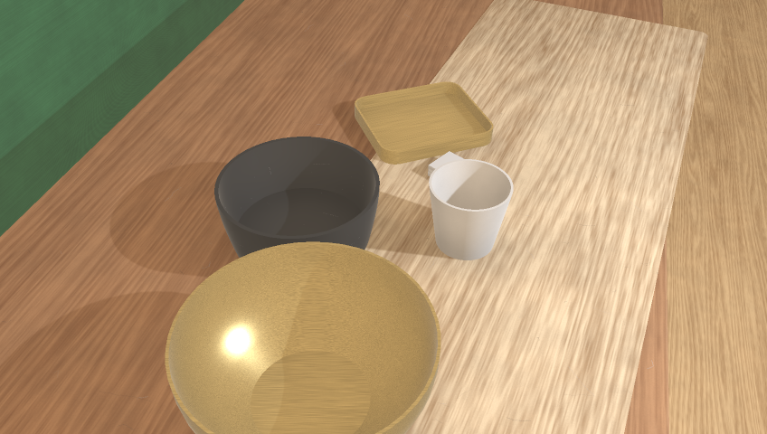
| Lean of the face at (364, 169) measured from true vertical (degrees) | 5 degrees |
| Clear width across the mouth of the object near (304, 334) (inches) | 6.0 inches |
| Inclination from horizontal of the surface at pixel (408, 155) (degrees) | 90 degrees |
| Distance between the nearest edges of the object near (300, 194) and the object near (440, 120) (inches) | 2.3 inches |
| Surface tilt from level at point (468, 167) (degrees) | 82 degrees |
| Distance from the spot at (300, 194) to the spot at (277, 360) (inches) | 6.9 inches |
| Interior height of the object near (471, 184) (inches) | 2.0 inches |
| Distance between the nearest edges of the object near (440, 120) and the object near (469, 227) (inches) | 3.4 inches |
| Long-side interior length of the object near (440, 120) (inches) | 4.3 inches |
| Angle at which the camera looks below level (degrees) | 41 degrees |
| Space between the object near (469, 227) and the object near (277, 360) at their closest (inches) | 3.1 inches |
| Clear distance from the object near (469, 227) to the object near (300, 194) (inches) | 1.5 inches |
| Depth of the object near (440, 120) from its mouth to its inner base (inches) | 0.5 inches |
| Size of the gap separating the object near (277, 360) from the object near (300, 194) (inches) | 0.9 inches |
